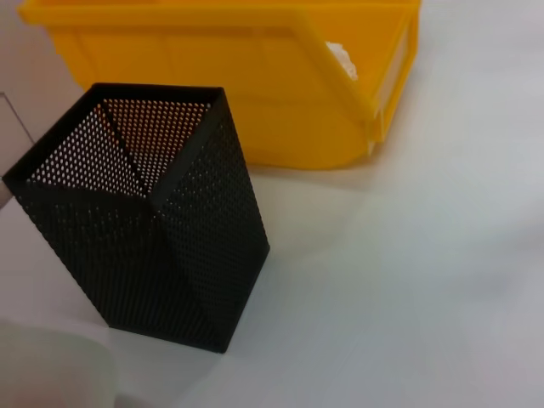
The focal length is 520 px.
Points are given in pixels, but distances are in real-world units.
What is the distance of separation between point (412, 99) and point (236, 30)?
16.5 centimetres

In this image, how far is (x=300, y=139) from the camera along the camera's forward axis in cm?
32.4

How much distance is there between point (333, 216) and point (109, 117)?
14.0cm

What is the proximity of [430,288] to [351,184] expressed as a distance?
0.092 meters

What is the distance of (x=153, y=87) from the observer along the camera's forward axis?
0.806ft

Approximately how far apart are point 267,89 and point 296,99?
0.018 meters

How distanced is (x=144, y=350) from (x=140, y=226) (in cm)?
9.8

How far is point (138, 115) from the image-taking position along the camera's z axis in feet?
0.855

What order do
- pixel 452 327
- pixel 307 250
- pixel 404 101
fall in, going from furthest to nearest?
pixel 404 101
pixel 307 250
pixel 452 327

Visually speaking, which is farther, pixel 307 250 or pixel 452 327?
pixel 307 250

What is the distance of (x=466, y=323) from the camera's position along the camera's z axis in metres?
0.247

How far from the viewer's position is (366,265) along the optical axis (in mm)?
282

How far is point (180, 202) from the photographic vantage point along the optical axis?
8.05 inches

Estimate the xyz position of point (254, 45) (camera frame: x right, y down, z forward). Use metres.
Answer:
(-0.006, -0.086, 0.279)

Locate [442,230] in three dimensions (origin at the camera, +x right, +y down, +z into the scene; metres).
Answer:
(0.098, 0.014, 0.290)

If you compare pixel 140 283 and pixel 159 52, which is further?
pixel 159 52

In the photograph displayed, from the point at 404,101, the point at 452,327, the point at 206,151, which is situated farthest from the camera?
the point at 404,101

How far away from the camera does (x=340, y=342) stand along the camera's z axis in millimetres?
252

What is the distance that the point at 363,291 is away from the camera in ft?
0.887

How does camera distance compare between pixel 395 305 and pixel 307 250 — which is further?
pixel 307 250

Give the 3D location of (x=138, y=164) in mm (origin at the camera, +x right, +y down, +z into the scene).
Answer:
(-70, -23, 285)

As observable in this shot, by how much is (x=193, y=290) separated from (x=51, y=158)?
87mm

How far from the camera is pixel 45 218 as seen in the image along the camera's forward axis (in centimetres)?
22.1
